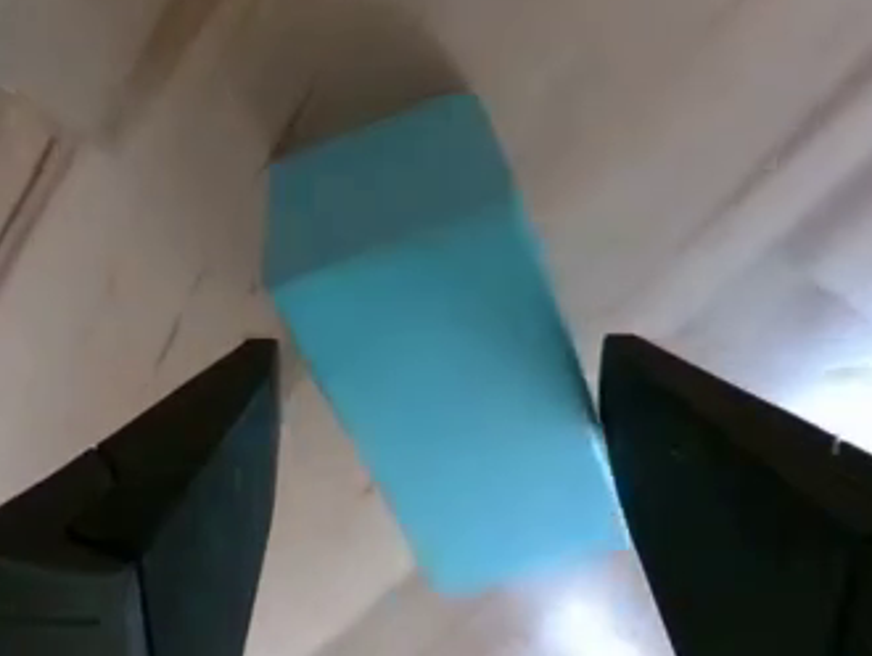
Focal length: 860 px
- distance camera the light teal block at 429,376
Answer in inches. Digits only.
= 4.0
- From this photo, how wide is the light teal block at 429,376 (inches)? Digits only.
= 1.2
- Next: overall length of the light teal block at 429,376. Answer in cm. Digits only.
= 6.8
